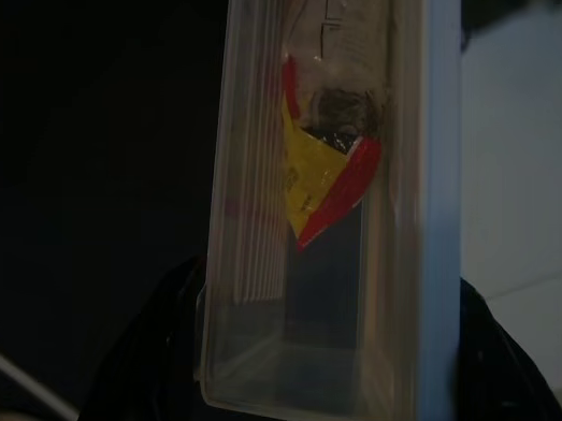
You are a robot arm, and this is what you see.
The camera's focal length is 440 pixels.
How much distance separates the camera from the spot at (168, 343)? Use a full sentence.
Looking through the camera, the spot at (168, 343) is about 79 millimetres away.
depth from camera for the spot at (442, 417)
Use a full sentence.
The spot at (442, 417) has a depth from the camera of 74 millimetres.
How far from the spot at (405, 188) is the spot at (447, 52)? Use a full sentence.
Measured point to point, the spot at (447, 52) and the spot at (405, 188) are 31 millimetres apart.
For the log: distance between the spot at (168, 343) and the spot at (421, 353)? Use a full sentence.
The straight-line distance between the spot at (168, 343) and the spot at (421, 353) is 45 millimetres.
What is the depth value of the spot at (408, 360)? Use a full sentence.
The photo places the spot at (408, 360) at a depth of 75 millimetres.
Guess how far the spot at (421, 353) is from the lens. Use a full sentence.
The estimated depth of the spot at (421, 353) from the camera is 75 millimetres.
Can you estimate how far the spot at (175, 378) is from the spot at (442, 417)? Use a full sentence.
In the real scene, the spot at (442, 417) and the spot at (175, 378) are separated by 48 millimetres, point to point.
